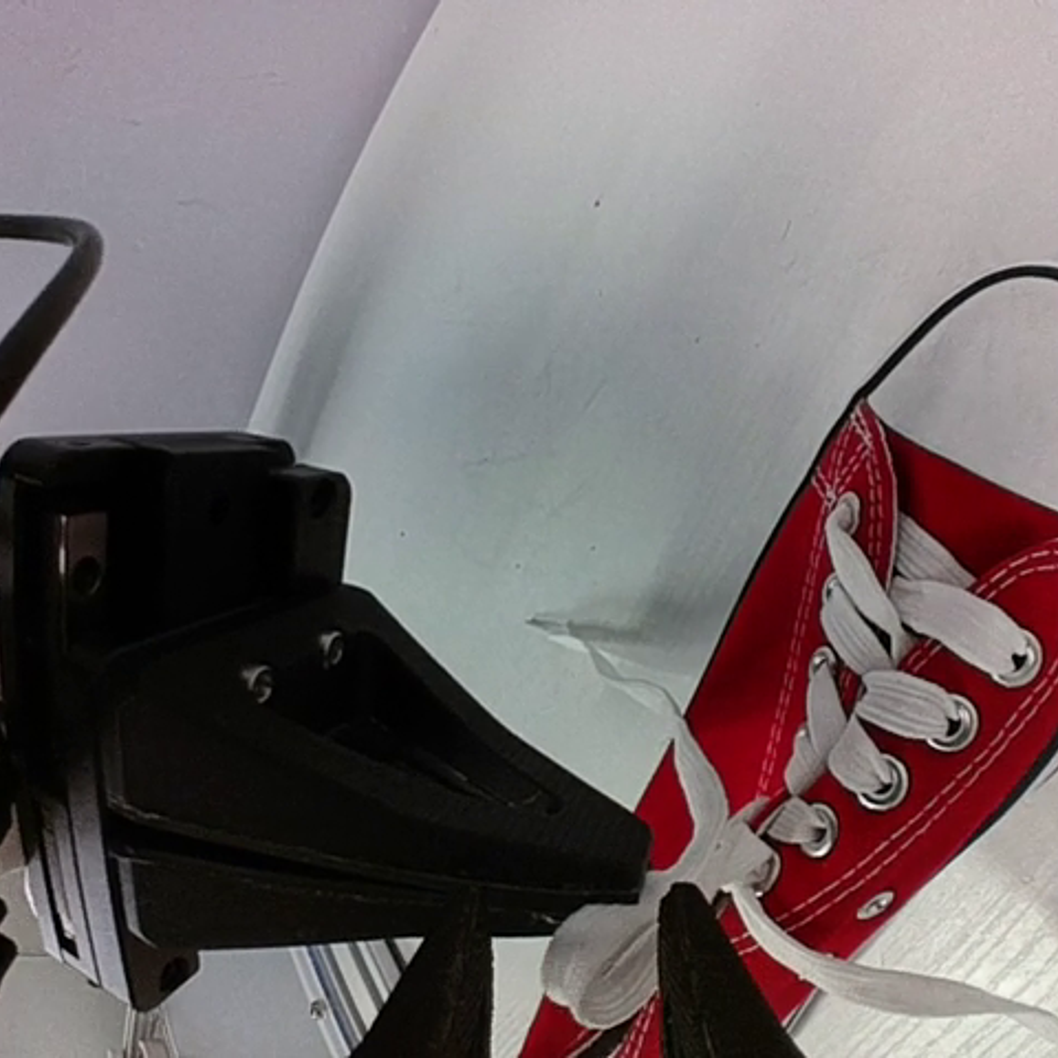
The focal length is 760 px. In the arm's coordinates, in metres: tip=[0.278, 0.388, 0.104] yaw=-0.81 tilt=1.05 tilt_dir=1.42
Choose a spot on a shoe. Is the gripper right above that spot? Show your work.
Shoe: pixel (962, 596)
Going straight down, the gripper lands at: (639, 900)
Error right in the picture ≈ 0.035 m
Error up in the picture ≈ 0.045 m
Picture right, in the arm's axes = (cos(yaw), sin(yaw)) = (cos(-0.81), sin(-0.81)) = (0.689, -0.724)
Picture up, in the arm's axes = (-sin(yaw), cos(yaw)) = (0.724, 0.689)
Move = error right × picture right + error up × picture up = 0.035 × (0.689, -0.724) + 0.045 × (0.724, 0.689) = (0.057, 0.006) m
Goal = tip + move = (0.278, 0.388) + (0.057, 0.006) = (0.335, 0.394) m
Distance to move = √(0.057² + 0.006²) = 0.057 m
Lined up (within 0.02 m)? 0.057 ≥ 0.02, so no
